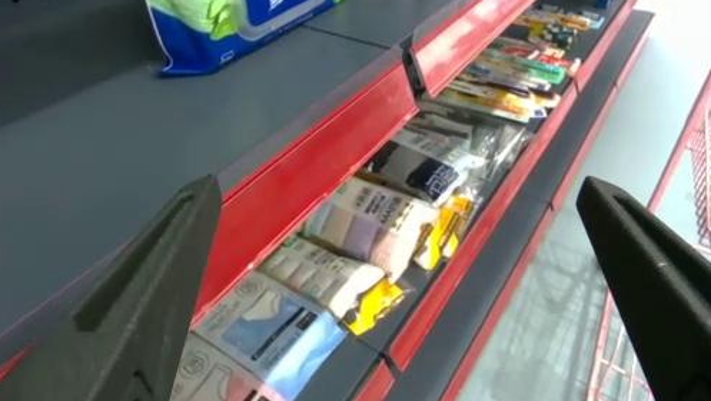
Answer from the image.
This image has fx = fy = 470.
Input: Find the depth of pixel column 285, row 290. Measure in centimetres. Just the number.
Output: 66.3
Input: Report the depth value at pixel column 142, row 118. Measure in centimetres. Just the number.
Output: 29.2
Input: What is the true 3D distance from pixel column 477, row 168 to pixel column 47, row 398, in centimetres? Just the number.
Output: 74.5
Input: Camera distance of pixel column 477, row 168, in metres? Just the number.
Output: 0.768
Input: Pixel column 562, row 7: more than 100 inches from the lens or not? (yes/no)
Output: no
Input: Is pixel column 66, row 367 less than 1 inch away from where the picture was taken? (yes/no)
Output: no
